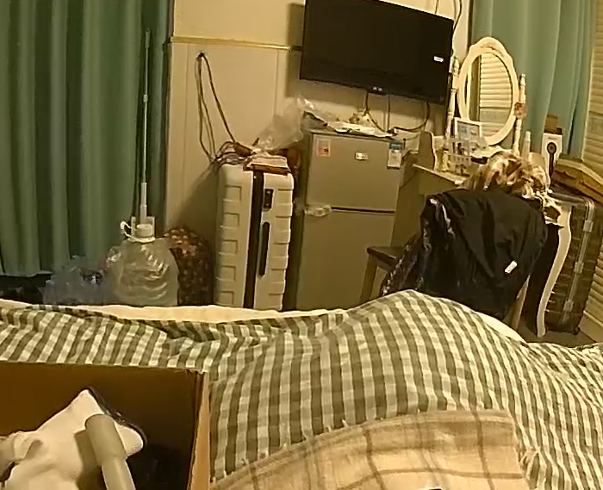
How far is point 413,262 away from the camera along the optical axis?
1.549 meters

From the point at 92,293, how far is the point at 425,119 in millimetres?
1725

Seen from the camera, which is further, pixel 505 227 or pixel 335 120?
pixel 335 120

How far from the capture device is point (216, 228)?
2194mm

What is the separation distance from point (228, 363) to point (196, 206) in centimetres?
191.8

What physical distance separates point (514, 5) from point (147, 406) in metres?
2.771

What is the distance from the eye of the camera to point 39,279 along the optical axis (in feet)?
7.223

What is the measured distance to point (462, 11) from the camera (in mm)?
2434

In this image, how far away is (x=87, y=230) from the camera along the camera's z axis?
90.00 inches

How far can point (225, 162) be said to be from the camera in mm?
2142

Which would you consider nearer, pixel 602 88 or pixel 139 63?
pixel 139 63

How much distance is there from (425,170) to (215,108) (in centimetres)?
96.5

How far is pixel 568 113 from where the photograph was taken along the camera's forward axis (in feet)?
8.674

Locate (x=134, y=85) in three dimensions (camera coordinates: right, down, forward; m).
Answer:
(-0.704, -0.730, 2.218)

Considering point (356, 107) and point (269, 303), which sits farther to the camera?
point (356, 107)

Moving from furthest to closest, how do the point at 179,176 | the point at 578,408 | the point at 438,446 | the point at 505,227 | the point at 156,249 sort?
the point at 179,176 → the point at 156,249 → the point at 505,227 → the point at 578,408 → the point at 438,446

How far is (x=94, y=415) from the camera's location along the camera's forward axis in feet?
1.036

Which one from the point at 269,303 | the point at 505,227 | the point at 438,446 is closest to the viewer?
the point at 438,446

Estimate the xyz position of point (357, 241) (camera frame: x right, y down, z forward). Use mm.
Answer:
(232, -17, 2180)

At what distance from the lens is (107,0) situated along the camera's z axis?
208.8 centimetres

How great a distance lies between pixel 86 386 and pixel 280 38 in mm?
2177

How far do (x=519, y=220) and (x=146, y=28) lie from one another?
67.34 inches

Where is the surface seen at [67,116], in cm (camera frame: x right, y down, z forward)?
(-101.1, -60.9, 217.7)
